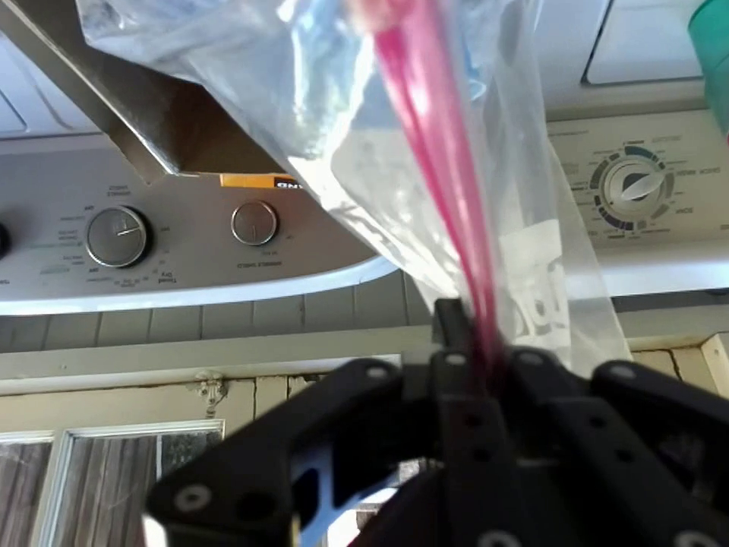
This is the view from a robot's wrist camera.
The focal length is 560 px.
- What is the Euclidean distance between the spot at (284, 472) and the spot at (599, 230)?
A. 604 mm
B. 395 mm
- A.
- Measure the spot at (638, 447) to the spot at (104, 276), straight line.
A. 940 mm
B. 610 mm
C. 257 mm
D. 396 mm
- B.
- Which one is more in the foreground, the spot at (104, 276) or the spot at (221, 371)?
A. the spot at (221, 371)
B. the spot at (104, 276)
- B.
